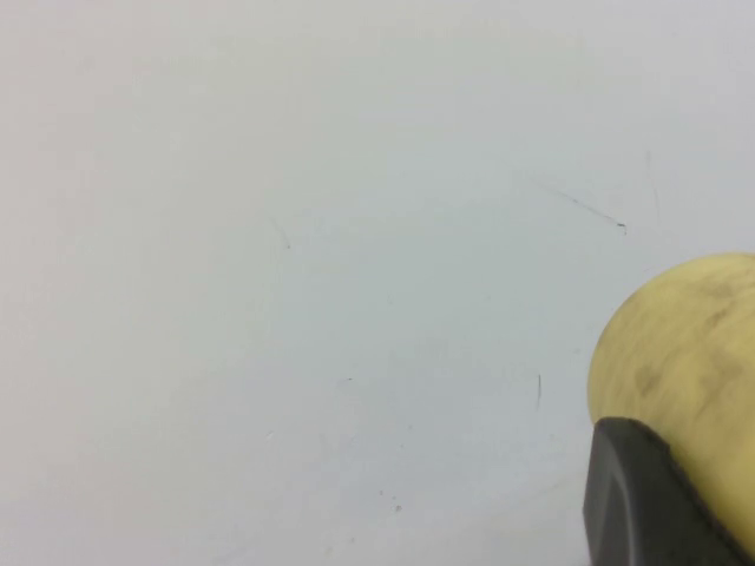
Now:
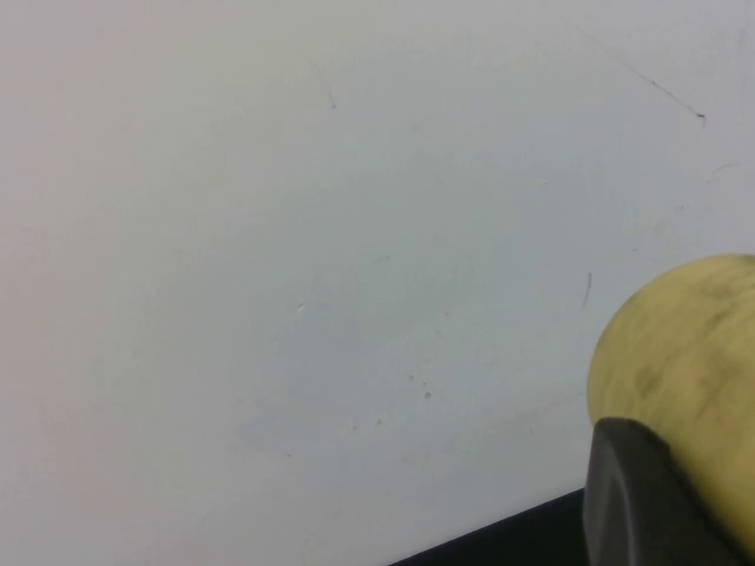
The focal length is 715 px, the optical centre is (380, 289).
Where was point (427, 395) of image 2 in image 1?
[394, 507]
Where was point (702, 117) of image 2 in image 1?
[622, 226]
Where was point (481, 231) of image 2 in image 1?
[431, 345]
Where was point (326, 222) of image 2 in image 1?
[283, 352]
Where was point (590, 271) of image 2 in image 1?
[536, 371]
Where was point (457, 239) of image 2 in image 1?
[409, 355]
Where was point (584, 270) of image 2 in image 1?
[530, 371]
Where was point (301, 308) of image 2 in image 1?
[265, 435]
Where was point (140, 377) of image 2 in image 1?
[110, 522]
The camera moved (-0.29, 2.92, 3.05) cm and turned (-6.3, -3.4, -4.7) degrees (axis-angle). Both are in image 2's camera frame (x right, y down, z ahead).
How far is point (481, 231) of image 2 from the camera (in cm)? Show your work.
Same point in image 1: (431, 345)
Lens distortion: small
Corrected for the turn = (431, 345) rotated by (6.3, 3.4, 4.7) degrees = (472, 272)
Parallax in y = 272 - 231 = 41 px
Pixels from centre = 272 - 289 = -17 px
Depth = (focal length * move down - pixels from centre * move ahead) / parallax = (715 * 2.92 - (-17) * 3.05) / 41 = (2087.8 - (-51.85)) / 41 = 2139.65 / 41 = 52.2 cm
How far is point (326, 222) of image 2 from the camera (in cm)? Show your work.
Same point in image 1: (283, 352)
Lens distortion: small
Corrected for the turn = (283, 352) rotated by (6.3, 3.4, 4.7) degrees = (325, 267)
Parallax in y = 267 - 222 = 45 px
Pixels from centre = 267 - 289 = -22 px
Depth = (focal length * move down - pixels from centre * move ahead) / parallax = (715 * 2.92 - (-22) * 3.05) / 45 = (2087.8 - (-67.1)) / 45 = 2154.9 / 45 = 47.9 cm
